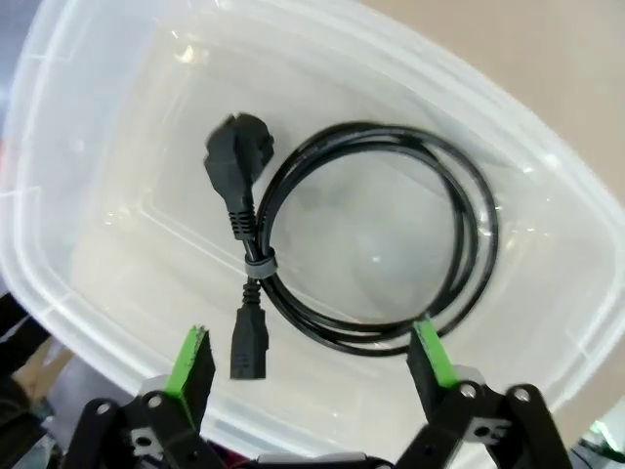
The actual distance between the bin at pixel column 181, row 264 and point column 570, row 293 is close to 31.8 cm.
Between point column 249, row 332 and the bin at pixel column 181, row 264, the more distant from the lens is the bin at pixel column 181, row 264.
Point column 248, row 340 lies at roughly 20.4 cm from the camera.
